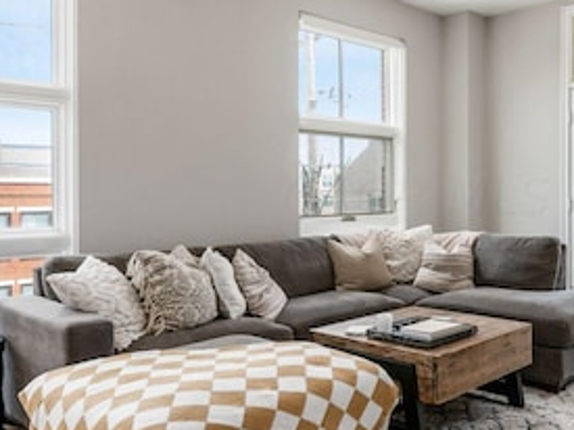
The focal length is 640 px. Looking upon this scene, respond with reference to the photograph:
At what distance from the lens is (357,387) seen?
7.49ft

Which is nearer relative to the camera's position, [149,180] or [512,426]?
[512,426]

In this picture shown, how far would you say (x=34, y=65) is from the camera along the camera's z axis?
3.77 meters

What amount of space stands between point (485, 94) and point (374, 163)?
4.38ft

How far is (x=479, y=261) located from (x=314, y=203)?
134 centimetres

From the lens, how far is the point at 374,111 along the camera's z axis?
5355 mm

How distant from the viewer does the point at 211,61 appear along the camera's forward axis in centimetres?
424

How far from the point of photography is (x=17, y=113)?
3.76 m

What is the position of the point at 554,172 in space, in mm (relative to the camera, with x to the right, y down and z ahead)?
(2287, -366, 5163)

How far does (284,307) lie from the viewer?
372 centimetres

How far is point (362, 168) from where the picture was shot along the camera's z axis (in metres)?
5.28

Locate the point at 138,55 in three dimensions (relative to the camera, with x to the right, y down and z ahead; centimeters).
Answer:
(-82, -93, 395)

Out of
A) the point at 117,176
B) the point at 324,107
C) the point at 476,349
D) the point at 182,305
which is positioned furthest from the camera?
the point at 324,107

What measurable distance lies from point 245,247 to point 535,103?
293 cm

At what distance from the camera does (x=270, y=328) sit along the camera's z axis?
3.39 metres

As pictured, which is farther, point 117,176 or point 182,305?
point 117,176

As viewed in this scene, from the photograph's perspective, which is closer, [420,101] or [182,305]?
[182,305]

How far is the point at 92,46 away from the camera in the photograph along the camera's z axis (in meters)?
3.79

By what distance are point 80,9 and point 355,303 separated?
7.34 ft

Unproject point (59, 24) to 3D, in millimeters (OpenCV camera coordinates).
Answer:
(-1199, -1050, 3796)

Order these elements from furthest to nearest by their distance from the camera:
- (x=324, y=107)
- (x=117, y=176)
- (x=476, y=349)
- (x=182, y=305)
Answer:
(x=324, y=107)
(x=117, y=176)
(x=182, y=305)
(x=476, y=349)

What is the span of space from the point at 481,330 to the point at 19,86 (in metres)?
2.68

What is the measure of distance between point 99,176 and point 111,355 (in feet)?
4.18
